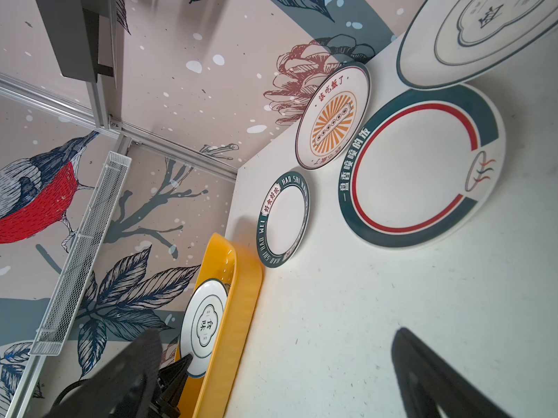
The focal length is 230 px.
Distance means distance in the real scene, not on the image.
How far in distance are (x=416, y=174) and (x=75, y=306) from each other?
0.739 m

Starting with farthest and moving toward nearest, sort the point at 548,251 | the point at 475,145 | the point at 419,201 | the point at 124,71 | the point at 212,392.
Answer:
the point at 124,71
the point at 212,392
the point at 419,201
the point at 475,145
the point at 548,251

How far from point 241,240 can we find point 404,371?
0.564m

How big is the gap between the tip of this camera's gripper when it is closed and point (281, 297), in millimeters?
334

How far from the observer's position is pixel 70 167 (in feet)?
2.094

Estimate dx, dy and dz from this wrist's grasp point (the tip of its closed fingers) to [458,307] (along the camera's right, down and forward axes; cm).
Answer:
(15.3, 2.9, 10.6)

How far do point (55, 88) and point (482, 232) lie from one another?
896 mm

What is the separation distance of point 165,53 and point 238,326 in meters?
0.522

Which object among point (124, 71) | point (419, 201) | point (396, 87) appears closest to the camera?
point (419, 201)

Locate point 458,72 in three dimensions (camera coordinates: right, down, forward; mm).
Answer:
(184, -132, 241)

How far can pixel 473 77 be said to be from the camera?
0.208 meters

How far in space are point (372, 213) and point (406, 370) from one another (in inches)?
8.79

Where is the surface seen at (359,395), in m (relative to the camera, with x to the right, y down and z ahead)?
(0.086, 0.185, 0.252)

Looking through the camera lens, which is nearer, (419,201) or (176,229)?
(419,201)

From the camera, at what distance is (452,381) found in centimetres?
6.8

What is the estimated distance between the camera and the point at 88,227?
0.604 metres

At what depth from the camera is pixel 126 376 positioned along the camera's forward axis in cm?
7.3

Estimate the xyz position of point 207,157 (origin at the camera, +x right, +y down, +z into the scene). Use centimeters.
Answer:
(-25.1, -16.9, 81.9)

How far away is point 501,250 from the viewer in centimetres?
18.7

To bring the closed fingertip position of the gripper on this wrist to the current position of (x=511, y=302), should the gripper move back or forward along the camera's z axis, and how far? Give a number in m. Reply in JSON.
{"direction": "forward", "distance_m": 0.080}

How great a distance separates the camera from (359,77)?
37.1 centimetres

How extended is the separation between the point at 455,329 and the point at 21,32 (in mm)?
828

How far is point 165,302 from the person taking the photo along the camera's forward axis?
711 mm

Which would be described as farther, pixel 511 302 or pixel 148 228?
pixel 148 228

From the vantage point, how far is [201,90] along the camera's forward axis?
54.0 centimetres

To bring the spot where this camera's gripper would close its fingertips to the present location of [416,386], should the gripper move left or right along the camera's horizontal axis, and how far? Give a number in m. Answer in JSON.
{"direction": "right", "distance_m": 0.049}
